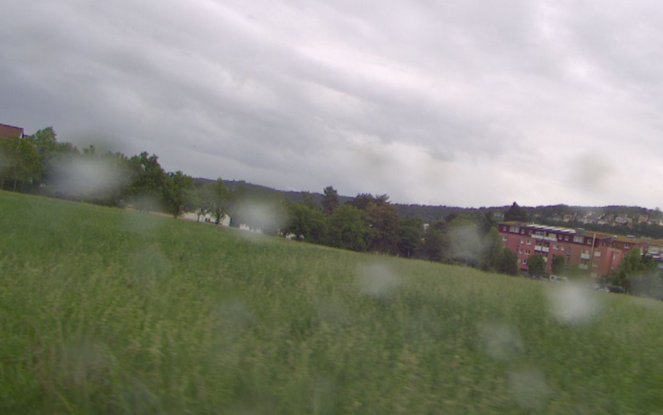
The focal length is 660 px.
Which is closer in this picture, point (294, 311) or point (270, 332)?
point (270, 332)

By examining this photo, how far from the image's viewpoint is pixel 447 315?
10005 millimetres

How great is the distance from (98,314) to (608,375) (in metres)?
5.03

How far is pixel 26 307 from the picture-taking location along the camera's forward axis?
603 centimetres

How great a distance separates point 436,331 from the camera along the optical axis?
8591 millimetres

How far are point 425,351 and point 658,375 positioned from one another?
8.17 feet

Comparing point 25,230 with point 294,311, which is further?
point 25,230

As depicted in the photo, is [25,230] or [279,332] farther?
[25,230]

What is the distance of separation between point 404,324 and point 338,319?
765 mm

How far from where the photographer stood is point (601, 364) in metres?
6.94

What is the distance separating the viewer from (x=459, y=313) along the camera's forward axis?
10.1 m

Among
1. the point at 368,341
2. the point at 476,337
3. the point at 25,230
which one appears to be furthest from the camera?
the point at 25,230

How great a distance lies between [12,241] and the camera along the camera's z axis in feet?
36.1

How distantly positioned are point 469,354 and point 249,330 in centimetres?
241

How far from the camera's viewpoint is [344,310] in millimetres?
8023

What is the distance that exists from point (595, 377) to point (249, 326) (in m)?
3.71

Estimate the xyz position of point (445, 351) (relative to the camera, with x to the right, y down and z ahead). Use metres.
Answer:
(1.24, 1.49, 6.94)

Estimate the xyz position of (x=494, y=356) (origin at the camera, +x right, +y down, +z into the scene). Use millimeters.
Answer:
(1670, 1461, 6519)

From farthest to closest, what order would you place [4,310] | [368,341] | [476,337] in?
1. [476,337]
2. [368,341]
3. [4,310]

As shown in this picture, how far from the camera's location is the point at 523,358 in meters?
6.75

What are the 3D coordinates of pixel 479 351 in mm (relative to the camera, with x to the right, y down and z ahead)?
(1650, 1538, 7122)

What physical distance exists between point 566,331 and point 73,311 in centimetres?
620

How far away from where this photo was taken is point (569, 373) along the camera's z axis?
624 cm
